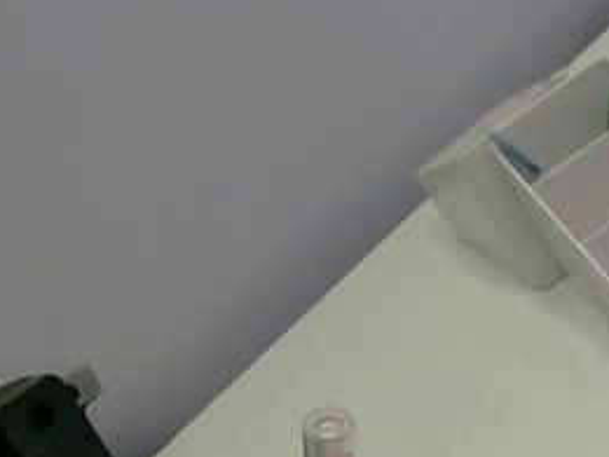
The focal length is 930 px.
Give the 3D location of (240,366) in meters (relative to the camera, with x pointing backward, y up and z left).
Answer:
(-0.889, -0.134, 0.062)

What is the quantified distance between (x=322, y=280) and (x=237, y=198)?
122mm

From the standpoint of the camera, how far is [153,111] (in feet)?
2.642

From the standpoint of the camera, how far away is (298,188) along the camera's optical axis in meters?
0.878

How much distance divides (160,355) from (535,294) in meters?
0.355

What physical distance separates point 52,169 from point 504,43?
0.459 m

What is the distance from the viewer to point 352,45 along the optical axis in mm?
872

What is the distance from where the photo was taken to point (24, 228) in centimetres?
77.7

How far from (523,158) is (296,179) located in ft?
0.981

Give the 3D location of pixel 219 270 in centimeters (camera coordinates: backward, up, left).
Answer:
(-85.9, -4.0, 7.9)

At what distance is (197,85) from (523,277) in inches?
12.79

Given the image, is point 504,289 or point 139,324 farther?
point 139,324

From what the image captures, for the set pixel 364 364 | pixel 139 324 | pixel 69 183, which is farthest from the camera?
pixel 139 324

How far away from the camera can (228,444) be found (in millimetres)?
765

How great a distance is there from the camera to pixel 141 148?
2.644ft

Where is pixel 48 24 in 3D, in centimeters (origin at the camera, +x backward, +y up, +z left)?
(-75.5, 15.6, 19.9)

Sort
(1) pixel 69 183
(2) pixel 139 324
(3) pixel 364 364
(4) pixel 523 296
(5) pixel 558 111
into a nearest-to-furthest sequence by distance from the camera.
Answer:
(5) pixel 558 111
(4) pixel 523 296
(3) pixel 364 364
(1) pixel 69 183
(2) pixel 139 324

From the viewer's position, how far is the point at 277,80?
847mm

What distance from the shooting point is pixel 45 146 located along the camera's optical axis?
2.533 ft

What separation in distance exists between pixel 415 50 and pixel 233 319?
1.011 ft

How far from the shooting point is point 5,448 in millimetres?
218

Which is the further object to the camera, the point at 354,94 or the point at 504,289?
the point at 354,94

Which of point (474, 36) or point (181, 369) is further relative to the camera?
point (474, 36)
